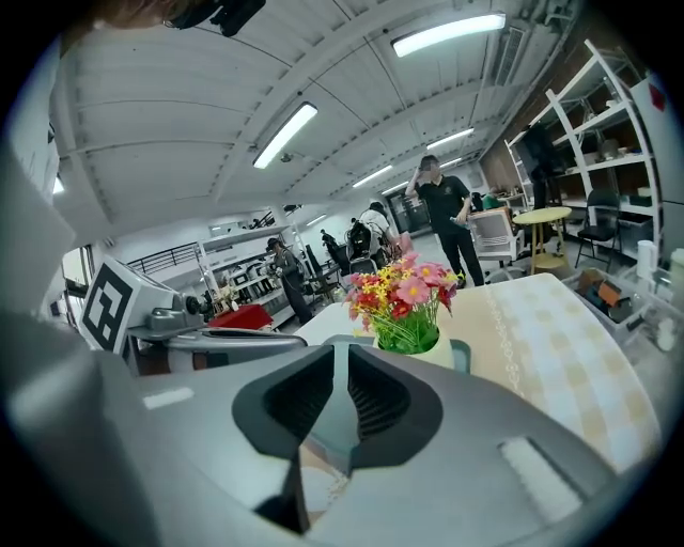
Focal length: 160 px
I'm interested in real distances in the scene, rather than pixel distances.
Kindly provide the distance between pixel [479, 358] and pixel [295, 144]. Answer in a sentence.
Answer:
The distance separating pixel [479, 358] and pixel [295, 144] is roughly 3.29 meters.
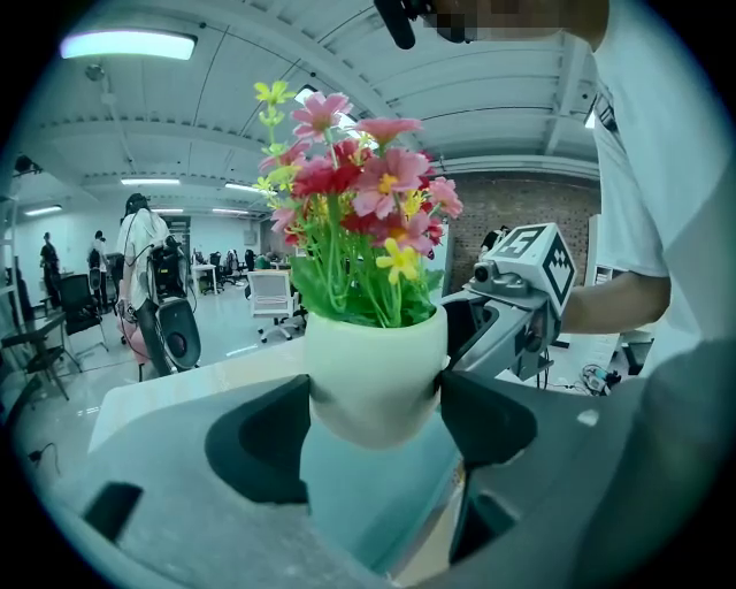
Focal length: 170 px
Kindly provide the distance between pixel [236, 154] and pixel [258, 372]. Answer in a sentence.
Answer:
The distance separating pixel [236, 154] and pixel [258, 372] is roughly 4.06 meters.
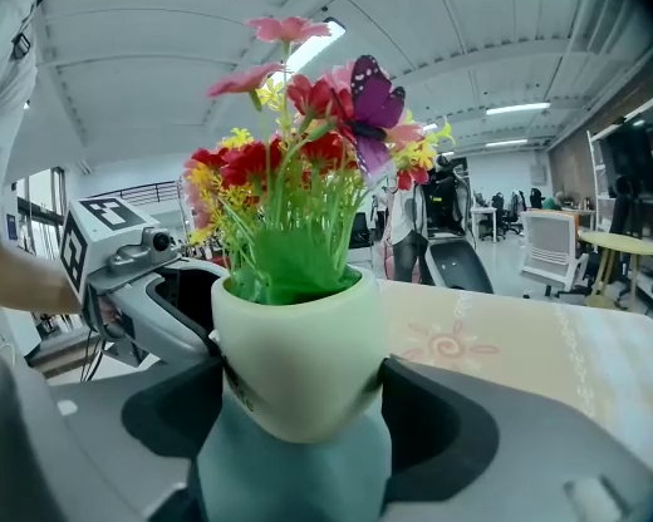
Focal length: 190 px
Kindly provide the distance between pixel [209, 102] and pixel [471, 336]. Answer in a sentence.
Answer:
The distance separating pixel [209, 102] and pixel [471, 336] is roughly 3.41 meters.
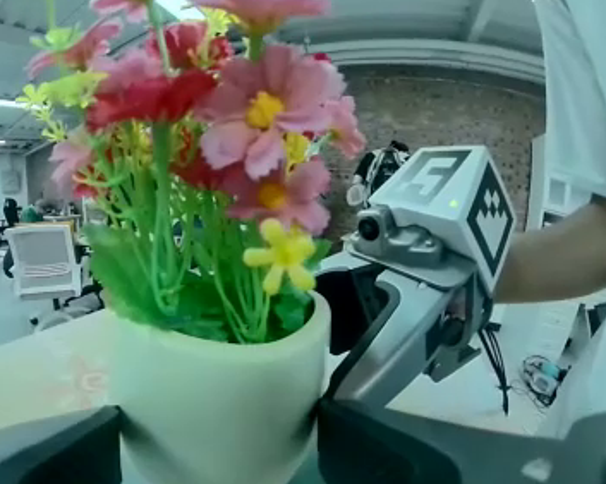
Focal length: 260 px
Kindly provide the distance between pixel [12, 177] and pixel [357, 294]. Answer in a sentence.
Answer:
The distance separating pixel [12, 177] and pixel [357, 294] is roughly 6.93 meters.
